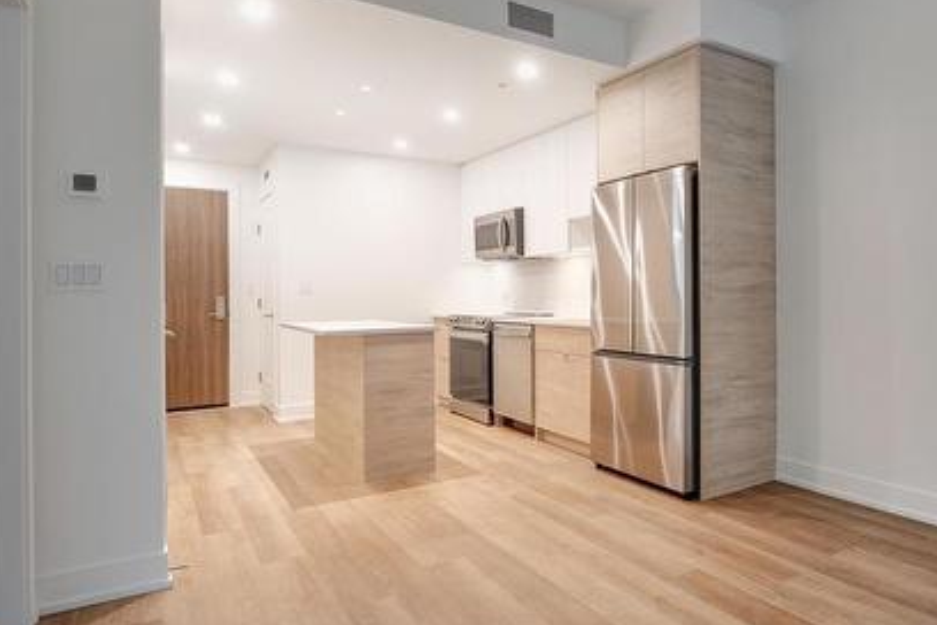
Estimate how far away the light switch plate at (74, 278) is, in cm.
233.8
